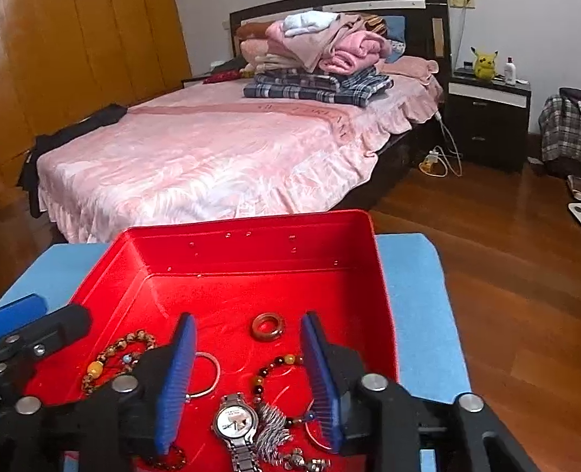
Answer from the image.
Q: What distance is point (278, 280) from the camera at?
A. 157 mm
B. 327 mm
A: B. 327 mm
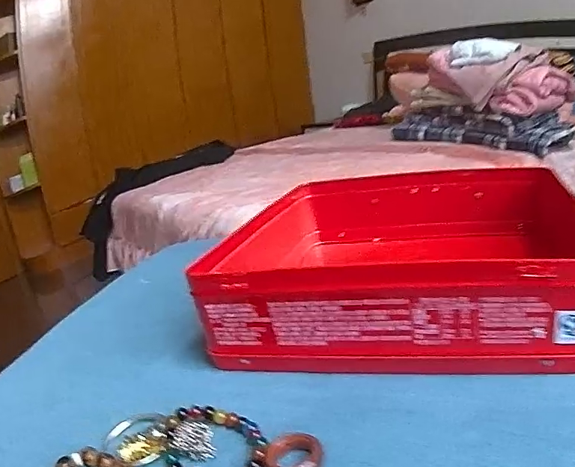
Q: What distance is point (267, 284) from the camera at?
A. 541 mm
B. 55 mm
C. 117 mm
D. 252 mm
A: D. 252 mm
